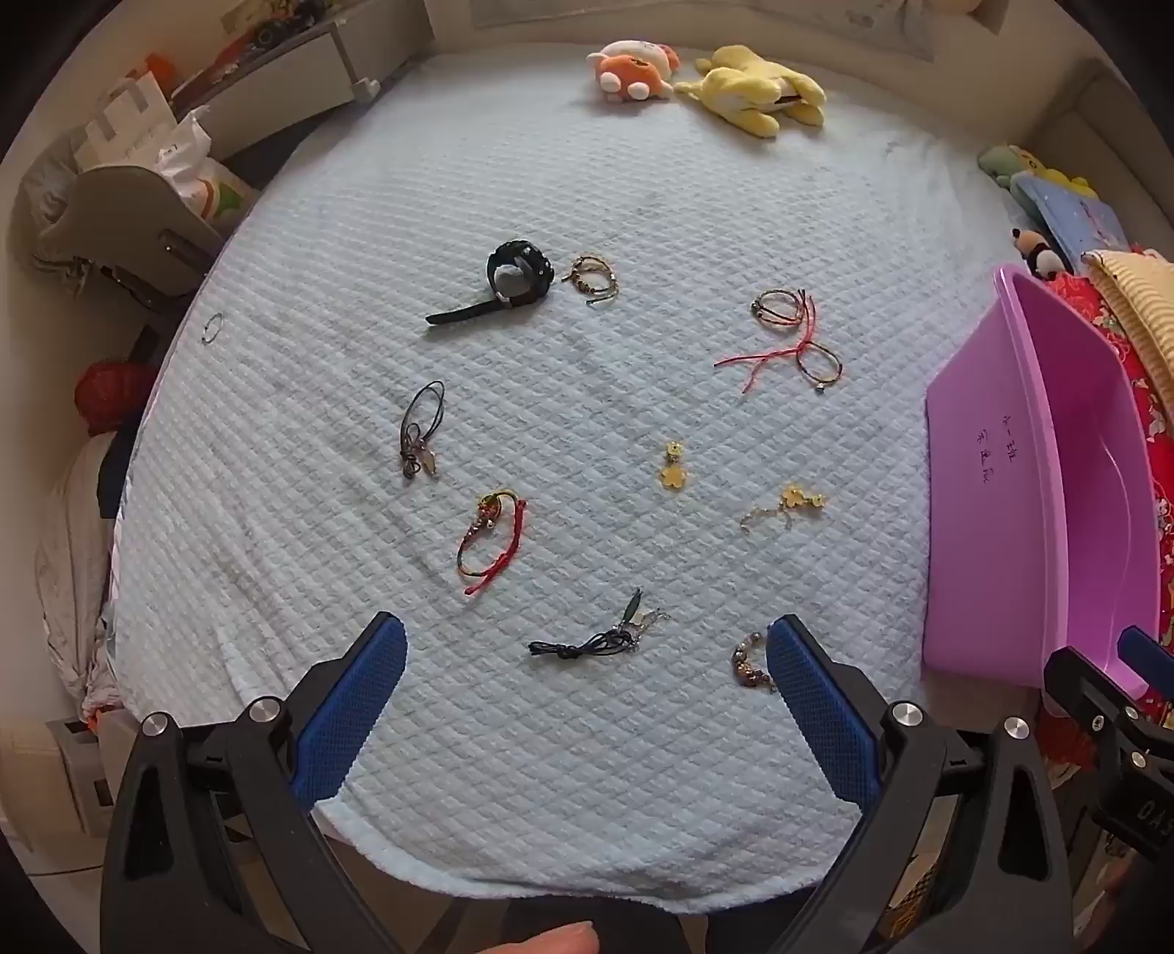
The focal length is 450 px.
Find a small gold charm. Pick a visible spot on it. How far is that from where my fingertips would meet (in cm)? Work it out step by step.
Where the fingertips would meet: pixel (586, 608), depth ≈ 13.1 cm
Small gold charm: pixel (674, 475), depth ≈ 36.6 cm
Forward = object depth − fingertip depth = 36.6 − 13.1 = 23.5 cm
Right of the fingertips ≈ 7.2 cm
Down from the fingertips ≈ -4.8 cm
Distance = √(forward² + right² + down²) = √(23.5² + 7.2² + (-4.8)²) = 25.0 cm
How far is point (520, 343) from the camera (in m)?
0.41
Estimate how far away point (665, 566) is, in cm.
34.8
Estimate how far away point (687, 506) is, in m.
0.36
